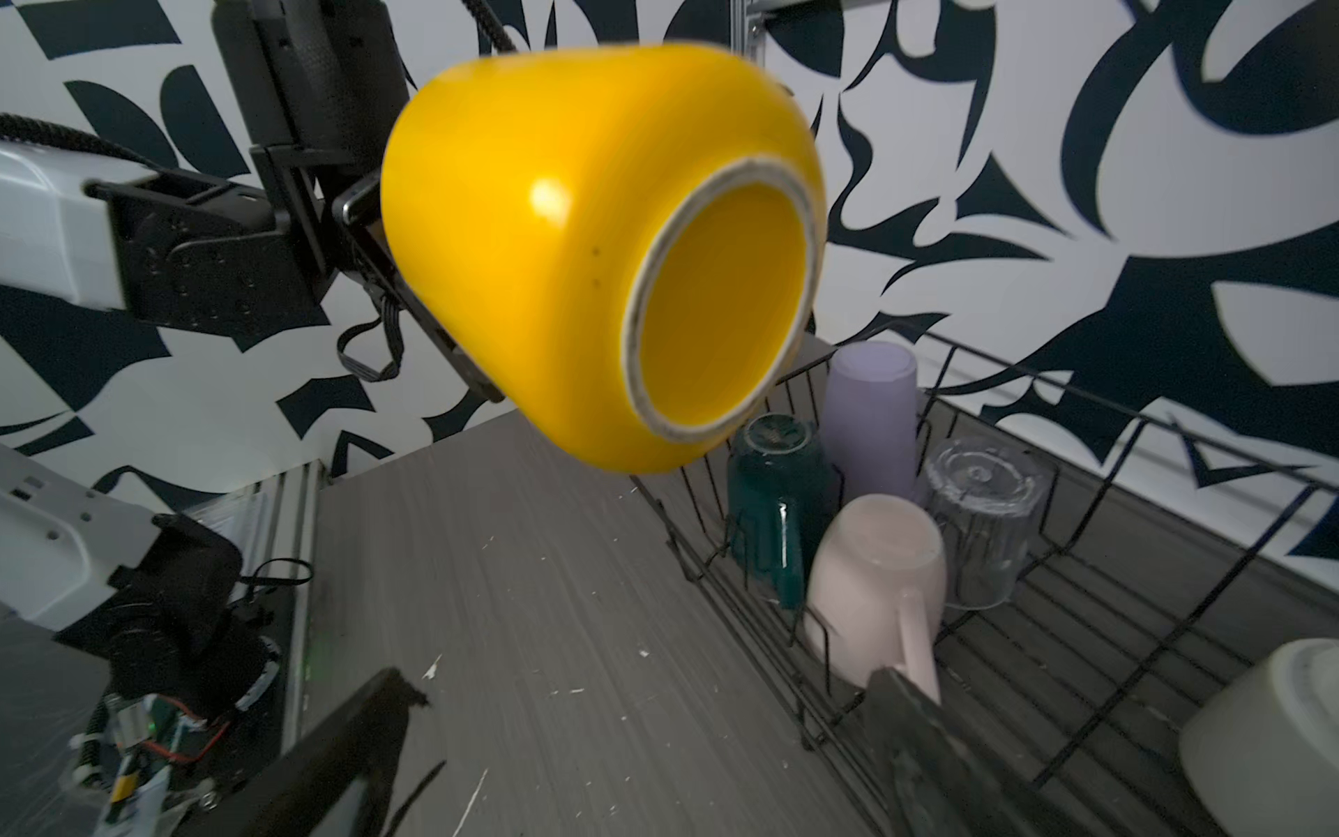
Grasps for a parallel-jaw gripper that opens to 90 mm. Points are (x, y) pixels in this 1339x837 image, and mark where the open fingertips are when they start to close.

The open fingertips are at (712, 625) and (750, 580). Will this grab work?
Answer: Yes

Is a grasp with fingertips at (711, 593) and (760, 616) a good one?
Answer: No

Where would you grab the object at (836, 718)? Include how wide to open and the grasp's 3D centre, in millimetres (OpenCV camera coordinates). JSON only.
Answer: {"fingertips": [[718, 624], [751, 586]], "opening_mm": 44, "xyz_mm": [79, 141, 385]}

